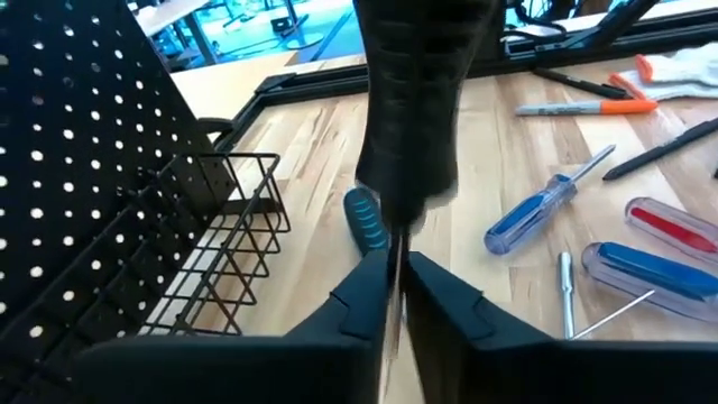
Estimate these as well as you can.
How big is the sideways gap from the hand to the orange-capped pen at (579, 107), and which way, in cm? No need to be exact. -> right by 23 cm
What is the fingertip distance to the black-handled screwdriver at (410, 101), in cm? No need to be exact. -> 5 cm
